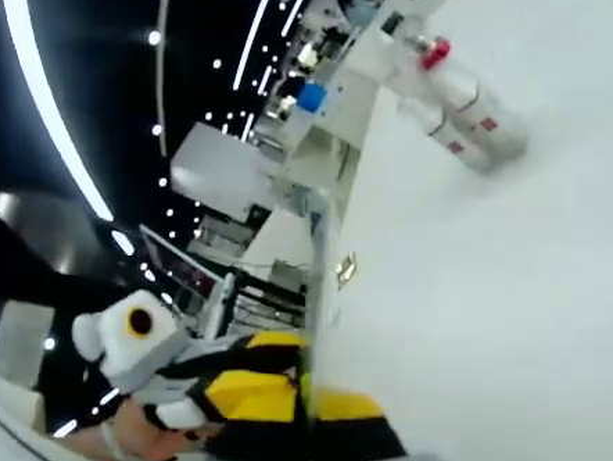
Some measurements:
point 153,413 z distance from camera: 0.15 m
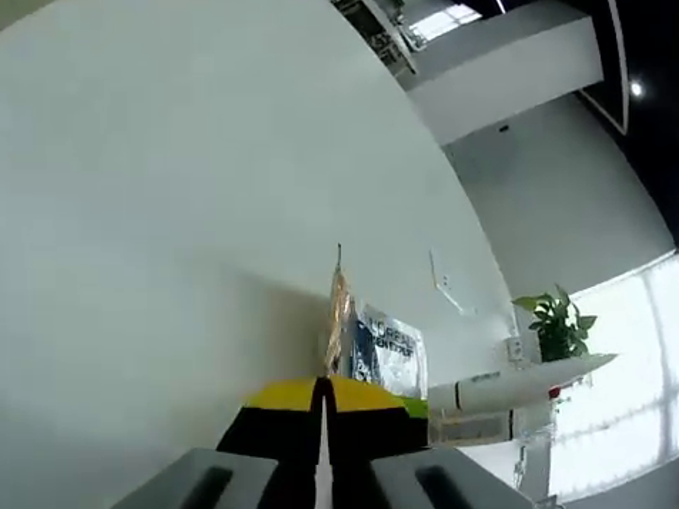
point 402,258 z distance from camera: 0.31 m
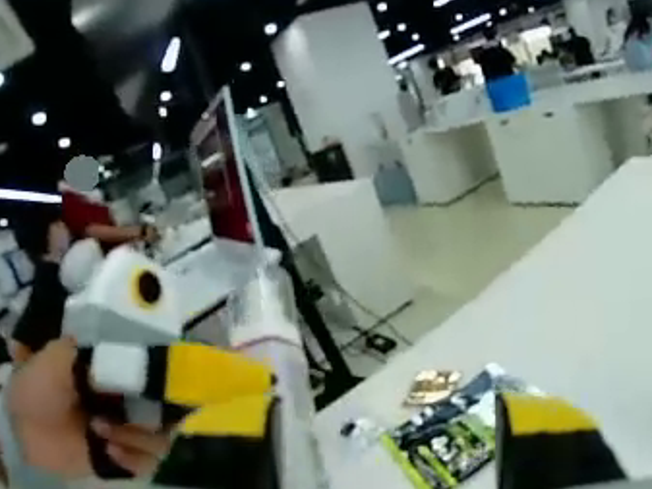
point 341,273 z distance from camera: 2.07 m
